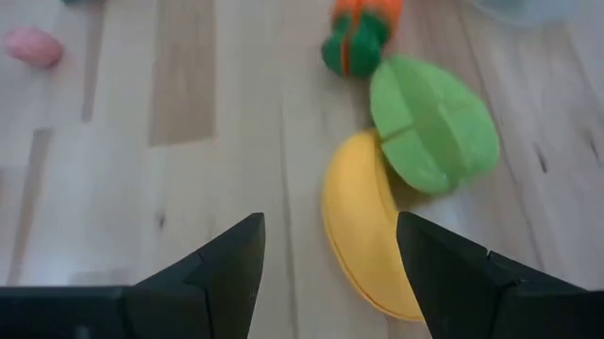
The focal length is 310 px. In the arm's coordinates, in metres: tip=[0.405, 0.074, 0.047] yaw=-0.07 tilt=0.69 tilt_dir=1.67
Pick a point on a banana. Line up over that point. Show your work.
Banana: pixel (360, 208)
Where the gripper would land: (337, 233)
Error right in the image ≈ 0.010 m
Error up in the image ≈ 0.011 m
Image right, in the arm's axes = (cos(yaw), sin(yaw)) = (cos(-0.07), sin(-0.07)) = (0.998, -0.070)
Image up, in the arm's axes = (-sin(yaw), cos(yaw)) = (0.070, 0.998)
Move = error right × image right + error up × image up = 0.010 × (0.998, -0.070) + 0.011 × (0.070, 0.998) = (0.011, 0.010) m
Goal = tip + move = (0.405, 0.074) + (0.011, 0.010) = (0.416, 0.084) m
Length of the move = √(0.011² + 0.010²) = 0.015 m
Lined up to begin with (within 0.02 m)? 0.015 < 0.02, so yes
